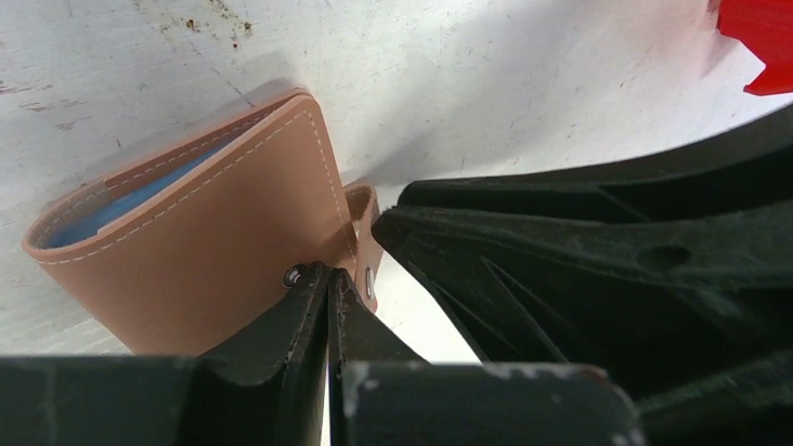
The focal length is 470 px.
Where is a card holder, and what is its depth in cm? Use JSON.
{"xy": [170, 244], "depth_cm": 10.9}
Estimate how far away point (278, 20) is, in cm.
11.6
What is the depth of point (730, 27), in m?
0.24
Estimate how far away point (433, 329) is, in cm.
25.7
